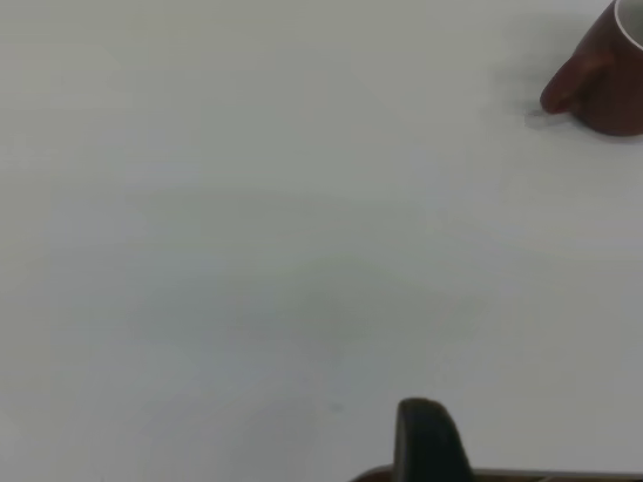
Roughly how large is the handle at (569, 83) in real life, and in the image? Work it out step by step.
Actual size ~ 6.2 cm
Endpoints: (545, 110), (598, 53)
Size in pixels = sqrt((598 - 545)**2 + (110 - 53)**2) = 78 px
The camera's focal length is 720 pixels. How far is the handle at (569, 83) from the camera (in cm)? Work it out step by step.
Distance from the camera = focal length * actual size / size in pixels = 720 * 6.2 / 78 = 57.2 cm
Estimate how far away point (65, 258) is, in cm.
51.5
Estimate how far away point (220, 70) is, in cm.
60.1
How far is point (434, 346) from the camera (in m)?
0.51
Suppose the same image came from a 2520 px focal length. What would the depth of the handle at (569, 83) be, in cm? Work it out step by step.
Distance from the camera = focal length * actual size / size in pixels = 2520 * 6.2 / 78 = 200.3 cm
